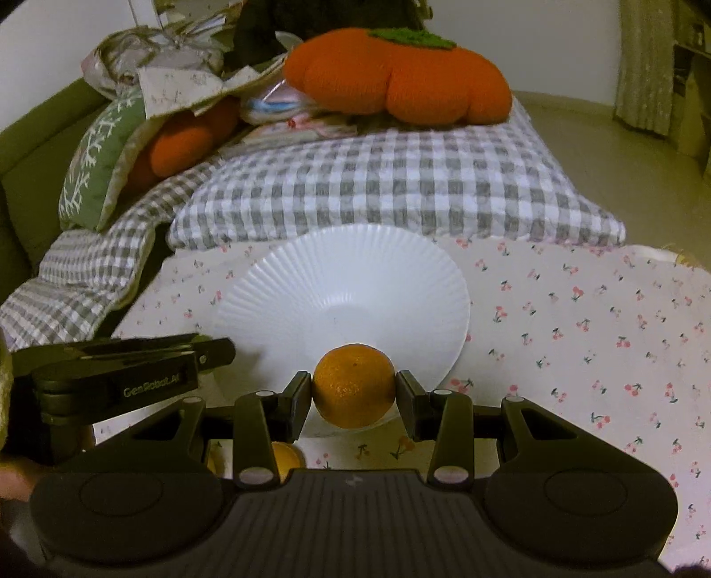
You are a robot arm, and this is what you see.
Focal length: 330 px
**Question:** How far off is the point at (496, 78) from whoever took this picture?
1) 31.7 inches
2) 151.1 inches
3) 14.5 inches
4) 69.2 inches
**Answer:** 3)

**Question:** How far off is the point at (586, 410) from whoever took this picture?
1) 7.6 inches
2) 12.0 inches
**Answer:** 1)

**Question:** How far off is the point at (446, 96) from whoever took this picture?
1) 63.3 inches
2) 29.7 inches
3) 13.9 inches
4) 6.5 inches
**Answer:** 3)

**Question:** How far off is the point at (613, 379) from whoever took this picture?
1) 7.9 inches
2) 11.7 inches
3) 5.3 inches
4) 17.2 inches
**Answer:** 1)

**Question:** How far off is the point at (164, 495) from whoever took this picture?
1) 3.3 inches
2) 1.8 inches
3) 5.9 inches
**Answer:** 2)

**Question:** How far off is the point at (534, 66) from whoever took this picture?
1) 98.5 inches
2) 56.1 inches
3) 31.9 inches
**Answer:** 2)

